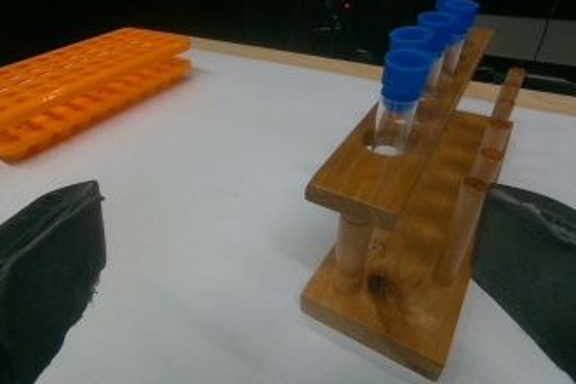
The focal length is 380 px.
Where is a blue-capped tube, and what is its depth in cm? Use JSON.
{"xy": [409, 61], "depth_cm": 14.0}
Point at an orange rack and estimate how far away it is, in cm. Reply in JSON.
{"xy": [16, 108], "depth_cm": 31.8}
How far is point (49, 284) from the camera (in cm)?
6.7
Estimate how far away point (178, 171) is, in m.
0.309
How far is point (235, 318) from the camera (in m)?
0.197
